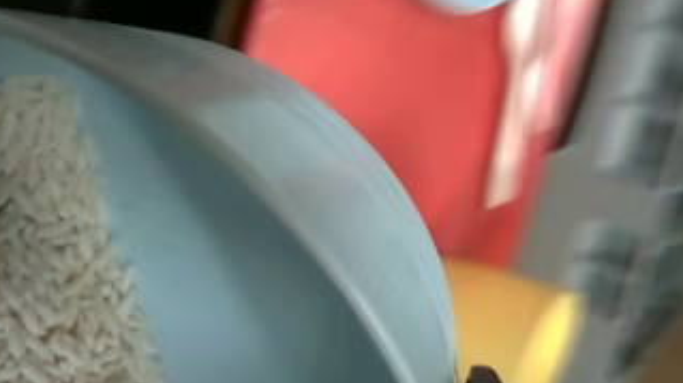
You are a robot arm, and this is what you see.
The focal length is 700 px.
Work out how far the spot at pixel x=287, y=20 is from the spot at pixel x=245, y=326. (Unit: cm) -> approx. 14.4 cm
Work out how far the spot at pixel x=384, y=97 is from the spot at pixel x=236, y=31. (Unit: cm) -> approx. 9.3 cm
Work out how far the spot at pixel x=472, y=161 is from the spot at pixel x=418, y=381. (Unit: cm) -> approx. 32.6 cm
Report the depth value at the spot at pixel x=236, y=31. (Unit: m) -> approx. 0.228 m
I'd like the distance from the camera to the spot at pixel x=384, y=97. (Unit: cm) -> approx. 30.4 cm
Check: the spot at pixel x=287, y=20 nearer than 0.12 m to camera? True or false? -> false
